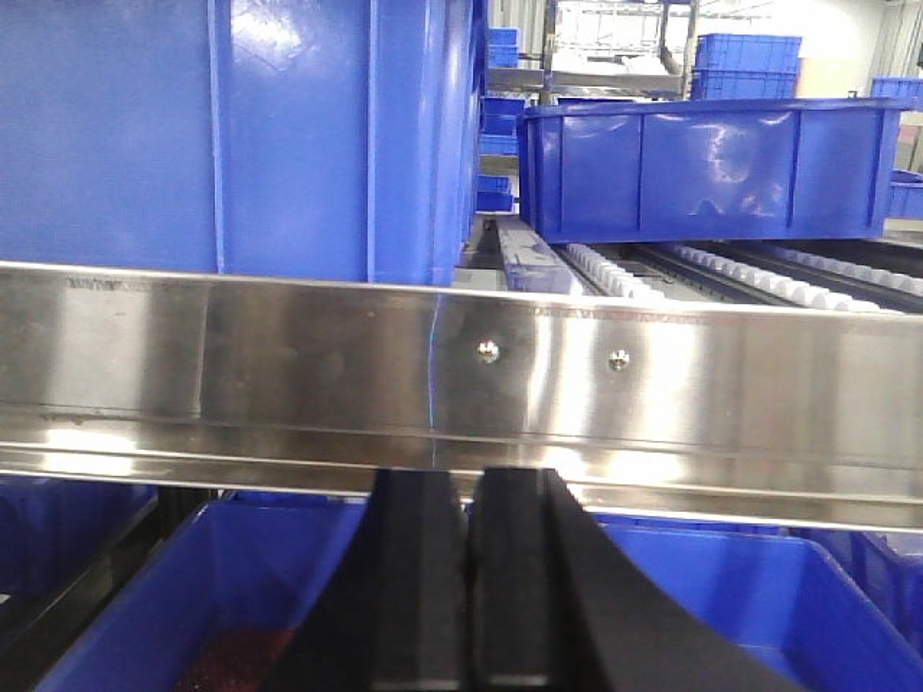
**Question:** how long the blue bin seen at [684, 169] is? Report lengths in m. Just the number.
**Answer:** 0.454

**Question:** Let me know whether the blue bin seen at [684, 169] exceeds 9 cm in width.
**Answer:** yes

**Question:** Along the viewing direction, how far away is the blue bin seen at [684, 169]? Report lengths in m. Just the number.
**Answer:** 0.896

